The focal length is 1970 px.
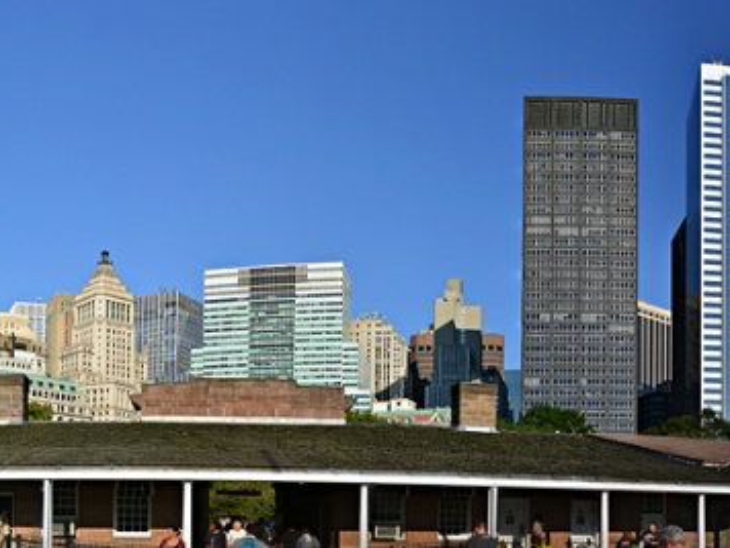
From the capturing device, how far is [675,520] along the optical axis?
146ft

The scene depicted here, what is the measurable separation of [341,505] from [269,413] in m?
5.72

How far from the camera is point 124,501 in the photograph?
4218cm

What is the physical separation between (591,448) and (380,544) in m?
6.50

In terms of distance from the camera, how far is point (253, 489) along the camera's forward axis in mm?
67208

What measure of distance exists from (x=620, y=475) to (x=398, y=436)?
6.74 meters

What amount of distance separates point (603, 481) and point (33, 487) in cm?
1205

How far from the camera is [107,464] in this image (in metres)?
38.3

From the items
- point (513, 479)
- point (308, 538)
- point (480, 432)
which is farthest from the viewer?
point (480, 432)

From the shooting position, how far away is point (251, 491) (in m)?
65.3

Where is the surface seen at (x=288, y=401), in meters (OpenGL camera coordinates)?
(-1.88, -3.11, -48.09)

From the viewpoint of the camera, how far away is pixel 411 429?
4766cm

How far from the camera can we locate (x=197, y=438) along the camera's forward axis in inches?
1707

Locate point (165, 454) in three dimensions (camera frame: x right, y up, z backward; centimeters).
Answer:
(-403, -364, -3961)

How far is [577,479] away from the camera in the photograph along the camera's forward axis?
132 ft

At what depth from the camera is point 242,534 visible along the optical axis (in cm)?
2943

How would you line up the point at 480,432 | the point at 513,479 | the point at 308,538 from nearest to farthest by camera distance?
the point at 308,538
the point at 513,479
the point at 480,432

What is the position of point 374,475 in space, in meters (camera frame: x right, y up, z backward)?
(0.18, -3.97, -38.99)

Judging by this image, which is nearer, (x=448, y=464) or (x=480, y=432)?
(x=448, y=464)

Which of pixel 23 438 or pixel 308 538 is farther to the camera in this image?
pixel 23 438

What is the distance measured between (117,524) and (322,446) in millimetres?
4714

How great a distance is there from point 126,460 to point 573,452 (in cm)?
1122
